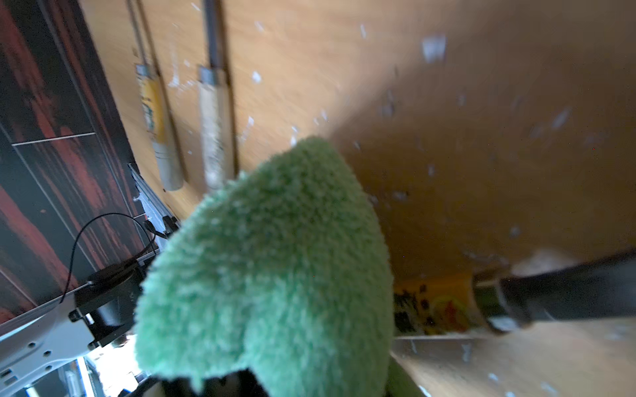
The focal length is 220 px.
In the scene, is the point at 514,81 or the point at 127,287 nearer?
the point at 514,81

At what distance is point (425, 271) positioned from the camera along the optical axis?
106 millimetres

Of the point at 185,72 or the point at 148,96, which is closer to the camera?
the point at 185,72

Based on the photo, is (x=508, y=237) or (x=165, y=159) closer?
(x=508, y=237)

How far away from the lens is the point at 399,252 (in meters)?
0.112

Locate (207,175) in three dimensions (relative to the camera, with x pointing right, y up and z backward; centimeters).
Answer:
(-9.3, 1.6, -18.3)

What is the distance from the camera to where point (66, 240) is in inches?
20.92

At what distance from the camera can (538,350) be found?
0.279 feet

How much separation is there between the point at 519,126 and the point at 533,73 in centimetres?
1.3

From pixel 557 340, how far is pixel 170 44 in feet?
0.998

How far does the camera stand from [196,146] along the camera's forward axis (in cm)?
23.9

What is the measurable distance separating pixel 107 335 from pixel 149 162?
259 mm

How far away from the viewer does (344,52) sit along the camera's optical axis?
0.095 metres

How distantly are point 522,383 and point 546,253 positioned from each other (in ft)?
0.198

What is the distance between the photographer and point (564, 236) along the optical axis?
0.069 metres

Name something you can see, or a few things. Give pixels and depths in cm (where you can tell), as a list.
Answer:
- ferrule (490, 302): 7.4 cm
- blade (567, 292): 6.2 cm
- yellow label band (433, 306)

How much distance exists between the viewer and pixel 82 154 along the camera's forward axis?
0.489m

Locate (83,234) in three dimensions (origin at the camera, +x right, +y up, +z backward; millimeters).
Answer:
(-590, -88, -552)
